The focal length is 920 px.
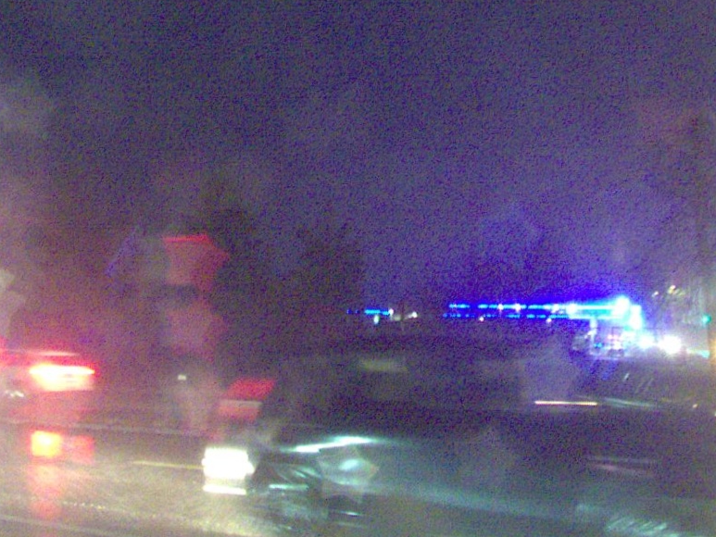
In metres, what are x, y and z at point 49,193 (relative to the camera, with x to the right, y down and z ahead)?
(-16.87, -3.97, 49.05)

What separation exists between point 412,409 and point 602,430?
175 centimetres

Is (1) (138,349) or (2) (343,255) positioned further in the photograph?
(2) (343,255)

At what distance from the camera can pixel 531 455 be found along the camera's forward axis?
554 cm

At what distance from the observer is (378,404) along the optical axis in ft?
21.8

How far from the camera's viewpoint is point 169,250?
1684 inches

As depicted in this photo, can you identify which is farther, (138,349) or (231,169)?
(231,169)

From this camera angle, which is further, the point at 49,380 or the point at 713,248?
the point at 713,248

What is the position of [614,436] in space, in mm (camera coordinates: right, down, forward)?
(1442, 936, 5449)

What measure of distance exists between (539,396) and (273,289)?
31.9 metres

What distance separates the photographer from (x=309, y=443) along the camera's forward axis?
615 cm

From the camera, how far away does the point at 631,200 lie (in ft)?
110

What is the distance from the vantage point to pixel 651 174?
110 ft

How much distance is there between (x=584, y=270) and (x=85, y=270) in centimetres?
3305

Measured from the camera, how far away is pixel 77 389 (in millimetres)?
21858

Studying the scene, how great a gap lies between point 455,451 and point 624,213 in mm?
29377

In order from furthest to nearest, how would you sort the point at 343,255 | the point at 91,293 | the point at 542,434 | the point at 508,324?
the point at 91,293 > the point at 343,255 > the point at 508,324 > the point at 542,434

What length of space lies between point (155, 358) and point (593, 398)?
102 feet

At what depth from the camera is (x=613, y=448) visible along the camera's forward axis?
540 centimetres

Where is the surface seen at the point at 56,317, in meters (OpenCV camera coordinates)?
(-15.56, 2.42, 46.04)

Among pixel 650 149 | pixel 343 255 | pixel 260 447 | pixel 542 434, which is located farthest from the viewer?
pixel 343 255

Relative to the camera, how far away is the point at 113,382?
74.6 ft

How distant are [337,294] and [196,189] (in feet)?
29.8
